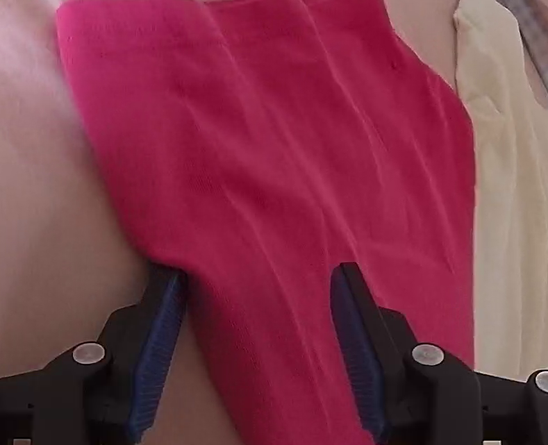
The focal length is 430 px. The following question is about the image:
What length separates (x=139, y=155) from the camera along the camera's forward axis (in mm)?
117

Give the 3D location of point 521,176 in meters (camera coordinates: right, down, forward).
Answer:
(0.202, -0.031, 0.310)

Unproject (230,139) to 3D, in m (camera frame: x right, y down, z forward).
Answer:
(-0.014, -0.027, 0.136)

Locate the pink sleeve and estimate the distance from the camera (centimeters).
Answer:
[262,131], 14.7 centimeters

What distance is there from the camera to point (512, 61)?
37.4cm

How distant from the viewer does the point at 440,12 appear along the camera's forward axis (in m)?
0.353

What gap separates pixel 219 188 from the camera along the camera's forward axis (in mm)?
130

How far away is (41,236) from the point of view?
0.320 feet

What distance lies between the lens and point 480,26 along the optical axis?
0.375 m

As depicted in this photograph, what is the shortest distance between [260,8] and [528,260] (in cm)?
26.6

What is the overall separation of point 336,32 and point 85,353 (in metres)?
0.188

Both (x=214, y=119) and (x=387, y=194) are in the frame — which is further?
(x=387, y=194)

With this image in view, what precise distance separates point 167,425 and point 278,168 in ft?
0.293

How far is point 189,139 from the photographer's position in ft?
0.417

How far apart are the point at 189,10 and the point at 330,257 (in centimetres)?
10.0

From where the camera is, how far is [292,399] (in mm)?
131

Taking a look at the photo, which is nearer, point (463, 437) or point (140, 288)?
point (463, 437)

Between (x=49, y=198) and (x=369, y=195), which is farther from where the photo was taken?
(x=369, y=195)
